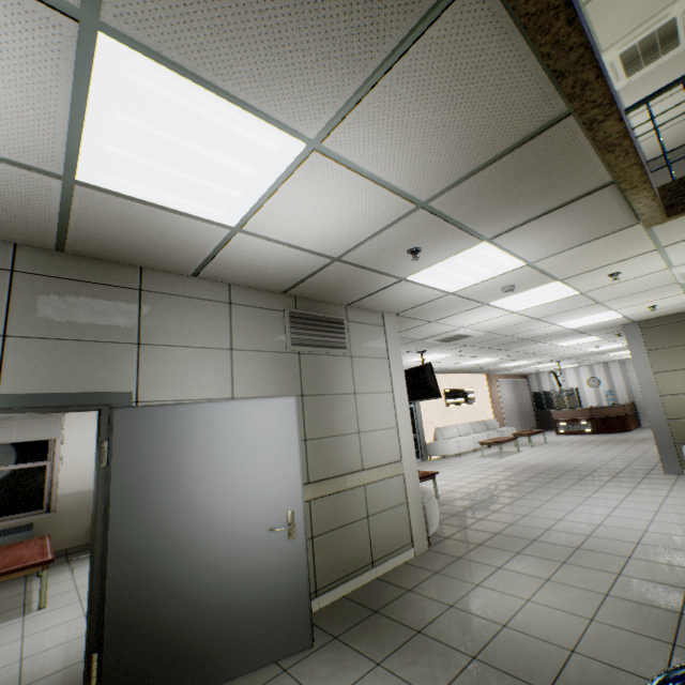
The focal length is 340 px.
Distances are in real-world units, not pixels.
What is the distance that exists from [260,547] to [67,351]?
2.14 metres

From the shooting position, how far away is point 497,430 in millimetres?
15227

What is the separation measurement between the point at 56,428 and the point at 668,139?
13.3m

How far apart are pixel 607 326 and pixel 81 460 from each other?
11.5 m

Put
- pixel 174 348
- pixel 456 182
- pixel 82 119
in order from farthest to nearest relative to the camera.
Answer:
pixel 174 348
pixel 456 182
pixel 82 119

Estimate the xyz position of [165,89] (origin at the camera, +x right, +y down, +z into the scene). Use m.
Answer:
(-0.78, -1.11, 1.51)

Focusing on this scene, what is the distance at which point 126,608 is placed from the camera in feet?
7.74

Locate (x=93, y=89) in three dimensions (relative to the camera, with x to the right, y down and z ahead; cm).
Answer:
(-107, -109, 147)

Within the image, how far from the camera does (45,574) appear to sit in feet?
13.4

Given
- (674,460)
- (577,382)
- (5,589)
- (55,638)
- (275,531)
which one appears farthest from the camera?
(577,382)

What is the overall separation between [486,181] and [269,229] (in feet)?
5.26

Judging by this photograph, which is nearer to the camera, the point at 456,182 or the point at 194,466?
the point at 456,182

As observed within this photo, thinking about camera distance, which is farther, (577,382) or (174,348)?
(577,382)

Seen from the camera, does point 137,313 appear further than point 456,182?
Yes

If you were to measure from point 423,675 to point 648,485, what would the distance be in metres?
6.68

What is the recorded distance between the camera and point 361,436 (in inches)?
169

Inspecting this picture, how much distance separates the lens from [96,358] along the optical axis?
2.69m

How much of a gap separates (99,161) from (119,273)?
1.29 m

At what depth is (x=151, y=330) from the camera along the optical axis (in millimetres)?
2998

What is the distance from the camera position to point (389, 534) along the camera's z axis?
423 cm

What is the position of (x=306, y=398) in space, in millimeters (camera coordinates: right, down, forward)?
(-408, 639, 3896)

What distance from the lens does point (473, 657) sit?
8.29ft

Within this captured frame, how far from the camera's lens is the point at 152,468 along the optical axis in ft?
8.57
